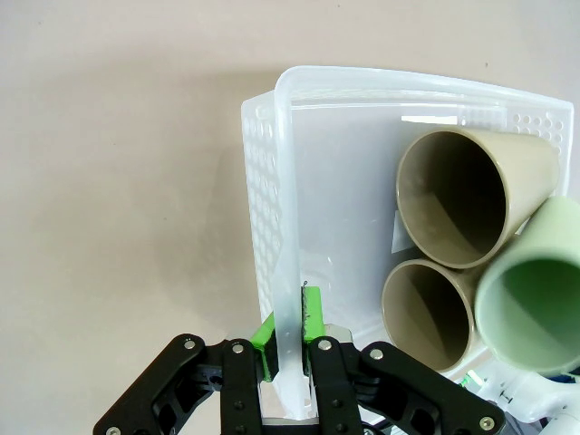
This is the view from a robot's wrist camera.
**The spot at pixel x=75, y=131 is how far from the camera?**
152 mm

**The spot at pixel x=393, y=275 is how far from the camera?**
233 mm

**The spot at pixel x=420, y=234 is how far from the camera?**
213 mm

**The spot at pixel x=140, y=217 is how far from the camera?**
181 mm

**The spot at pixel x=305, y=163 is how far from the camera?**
199 mm

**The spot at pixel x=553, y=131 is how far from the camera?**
231 mm

